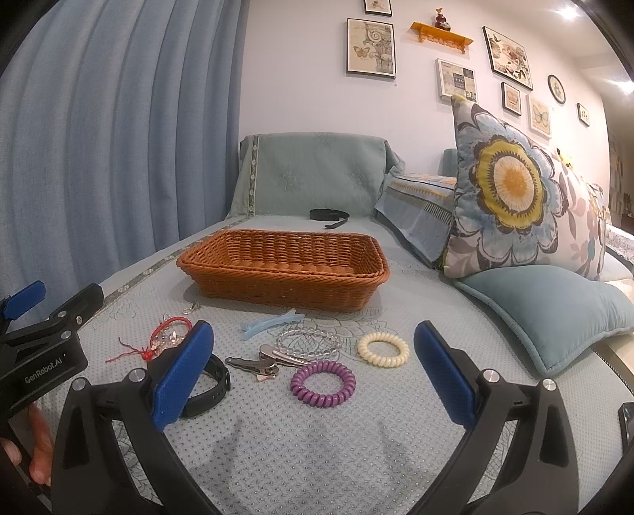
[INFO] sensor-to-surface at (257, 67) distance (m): 1.150
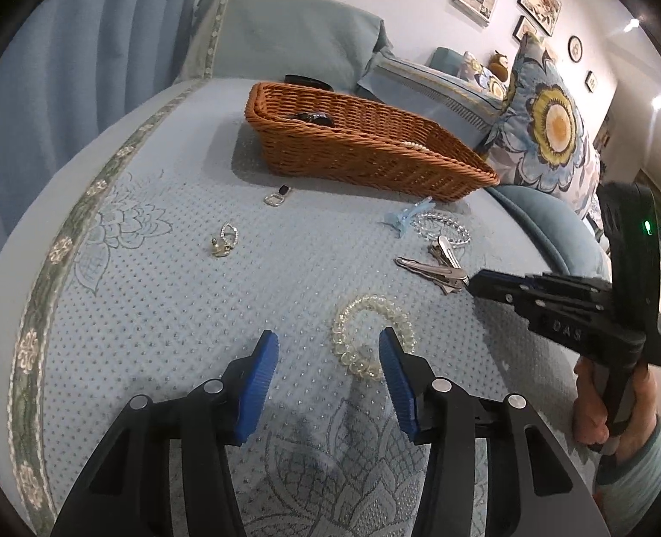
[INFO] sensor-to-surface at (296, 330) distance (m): 0.134
